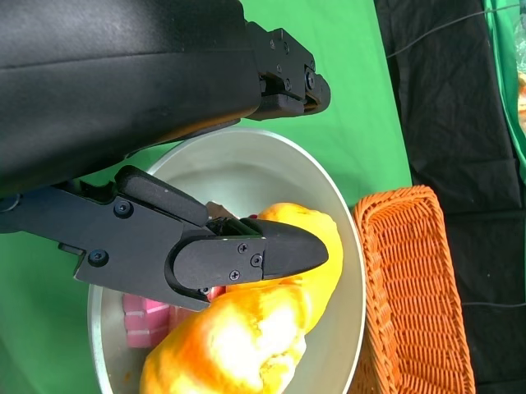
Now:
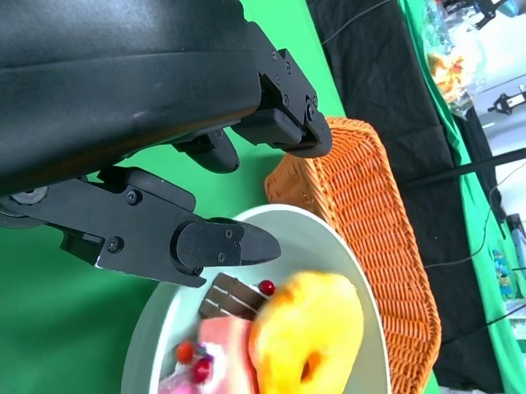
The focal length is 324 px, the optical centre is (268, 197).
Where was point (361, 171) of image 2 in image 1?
[413, 231]
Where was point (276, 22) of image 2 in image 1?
[344, 60]
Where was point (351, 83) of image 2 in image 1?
[418, 100]
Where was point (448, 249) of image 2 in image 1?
[500, 290]
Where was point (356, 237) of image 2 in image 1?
[398, 296]
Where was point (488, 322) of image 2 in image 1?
out of view
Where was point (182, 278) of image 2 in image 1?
on the gripper
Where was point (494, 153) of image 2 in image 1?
out of view
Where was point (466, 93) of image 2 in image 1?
out of view
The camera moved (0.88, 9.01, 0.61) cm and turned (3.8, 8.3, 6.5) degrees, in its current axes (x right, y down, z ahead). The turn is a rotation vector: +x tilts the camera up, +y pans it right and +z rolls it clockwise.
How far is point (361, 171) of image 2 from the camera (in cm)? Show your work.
In image 1: (413, 231)
Lens distortion: small
Without the rotation = (413, 231) rotated by (-3.8, -8.3, -6.5) degrees = (365, 237)
Disparity in y = 237 − 171 = 66 px
Pixels from centre = 237 − 197 = 40 px
Depth = (focal length × move down − pixels from centre × move ahead) ÷ disparity = (324 × 9.01 − 40 × 0.61) ÷ 66 = (2919.24 − 24.4) ÷ 66 = 2894.84 ÷ 66 = 43.9 cm
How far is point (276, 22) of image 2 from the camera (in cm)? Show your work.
In image 1: (344, 60)
Lens distortion: small
Without the rotation = (344, 60) rotated by (-3.8, -8.3, -6.5) degrees = (281, 82)
Disparity in y = 82 − 22 = 60 px
Pixels from centre = 82 − 197 = -115 px
Depth = (focal length × move down − pixels from centre × move ahead) ÷ disparity = (324 × 9.01 − (-115) × 0.61) ÷ 60 = (2919.24 − (-70.15)) ÷ 60 = 2989.39 ÷ 60 = 49.8 cm
